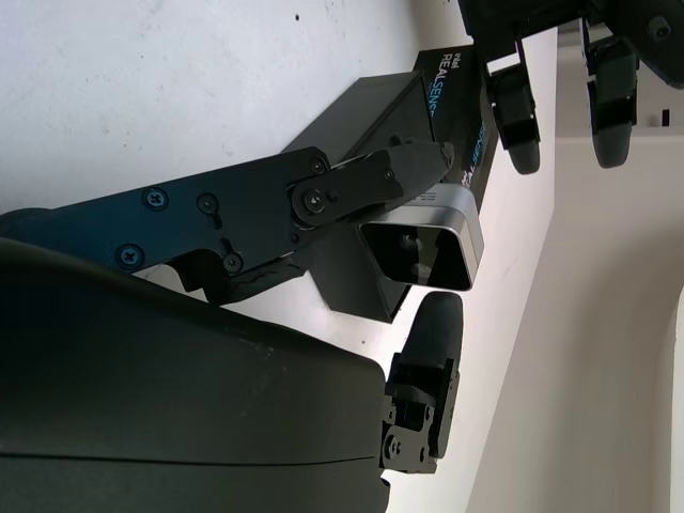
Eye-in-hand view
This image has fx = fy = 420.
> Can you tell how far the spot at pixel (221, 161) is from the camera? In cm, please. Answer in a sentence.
The spot at pixel (221, 161) is at a depth of 15.3 cm.
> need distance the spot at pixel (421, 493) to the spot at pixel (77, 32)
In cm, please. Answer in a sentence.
The actual distance between the spot at pixel (421, 493) and the spot at pixel (77, 32) is close to 44.9 cm.
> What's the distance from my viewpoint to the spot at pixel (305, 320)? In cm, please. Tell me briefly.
The depth of the spot at pixel (305, 320) is 20.9 cm.
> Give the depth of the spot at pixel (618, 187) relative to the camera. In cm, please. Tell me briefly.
The depth of the spot at pixel (618, 187) is 92.9 cm.
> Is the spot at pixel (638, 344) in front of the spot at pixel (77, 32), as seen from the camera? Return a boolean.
False
